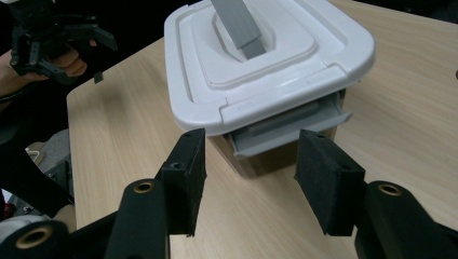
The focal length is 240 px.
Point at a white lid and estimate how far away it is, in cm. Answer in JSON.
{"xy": [229, 91], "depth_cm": 19.2}
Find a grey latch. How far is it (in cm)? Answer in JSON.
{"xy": [232, 12], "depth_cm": 20.6}
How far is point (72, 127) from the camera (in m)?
0.463
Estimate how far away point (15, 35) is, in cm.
34.1
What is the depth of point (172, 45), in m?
0.264
